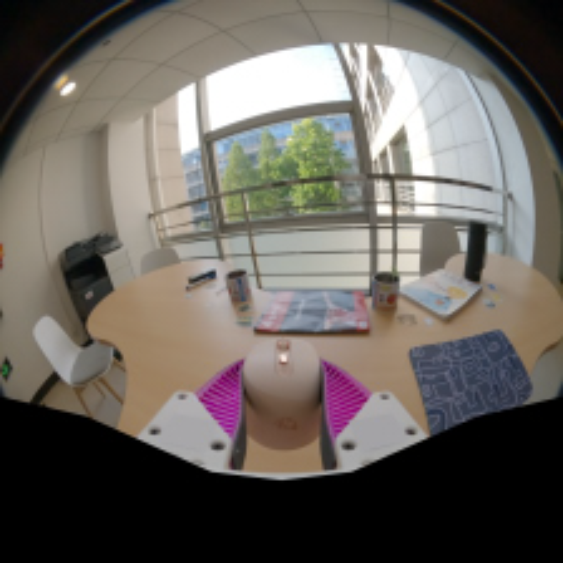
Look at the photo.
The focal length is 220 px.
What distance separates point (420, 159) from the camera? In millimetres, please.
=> 1437
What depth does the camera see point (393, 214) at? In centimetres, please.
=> 157.9
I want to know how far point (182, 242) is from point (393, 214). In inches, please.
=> 92.2
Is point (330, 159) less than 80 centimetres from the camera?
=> nope
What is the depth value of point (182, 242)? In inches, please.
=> 98.8
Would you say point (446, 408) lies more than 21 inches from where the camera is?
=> nope
